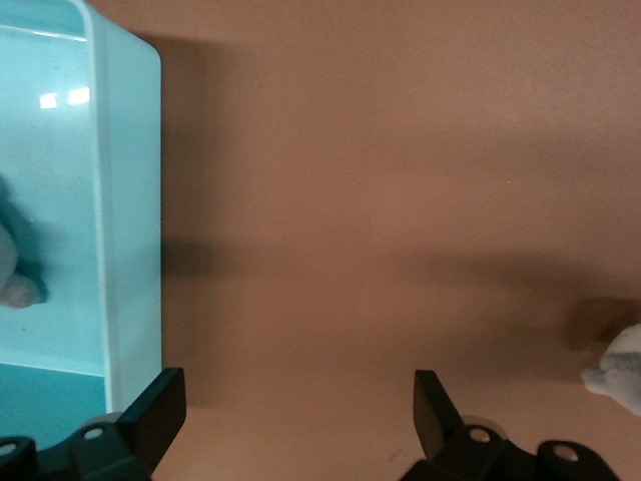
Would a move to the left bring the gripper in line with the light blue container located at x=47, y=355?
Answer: Yes
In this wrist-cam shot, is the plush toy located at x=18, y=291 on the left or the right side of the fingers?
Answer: left
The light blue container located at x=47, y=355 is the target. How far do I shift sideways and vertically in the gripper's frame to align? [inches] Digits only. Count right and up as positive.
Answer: [-10.1, -2.5]
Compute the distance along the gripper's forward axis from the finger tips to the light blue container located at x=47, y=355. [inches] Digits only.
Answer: 8.0
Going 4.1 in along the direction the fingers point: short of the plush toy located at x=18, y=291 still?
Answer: Yes
